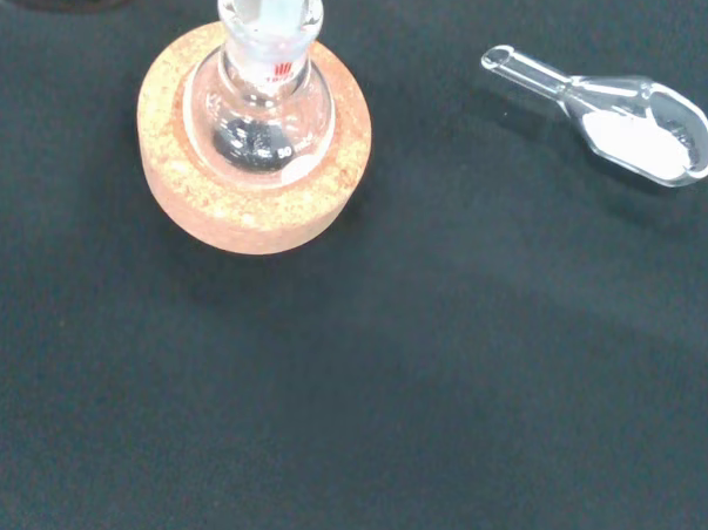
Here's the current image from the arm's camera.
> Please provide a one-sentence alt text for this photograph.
A glass flask sits in a cork ring near a clear glass vessel containing white material on a dark surface.
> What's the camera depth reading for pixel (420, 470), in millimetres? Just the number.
253
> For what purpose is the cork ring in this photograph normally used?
Keeping a round-bottomed vessel upright
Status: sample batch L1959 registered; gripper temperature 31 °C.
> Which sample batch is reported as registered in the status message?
L1959
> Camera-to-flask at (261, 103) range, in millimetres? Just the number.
220
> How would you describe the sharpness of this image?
The image is somewhat soft and lacks fine detail.
